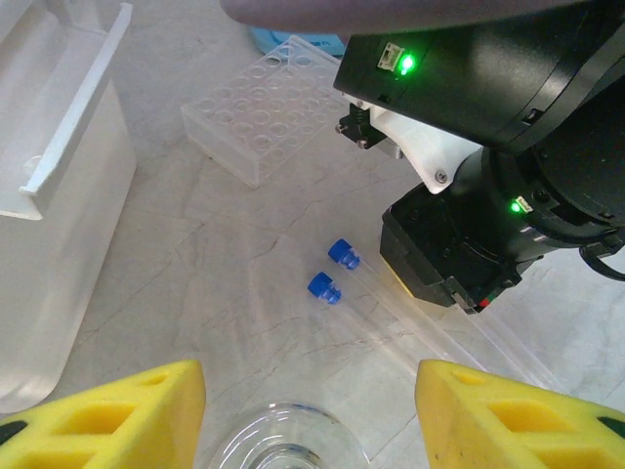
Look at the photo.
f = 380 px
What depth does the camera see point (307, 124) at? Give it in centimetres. Roughly 33.2 cm
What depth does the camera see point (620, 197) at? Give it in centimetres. Roughly 11.6 cm
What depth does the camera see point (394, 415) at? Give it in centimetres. Roughly 22.5 cm
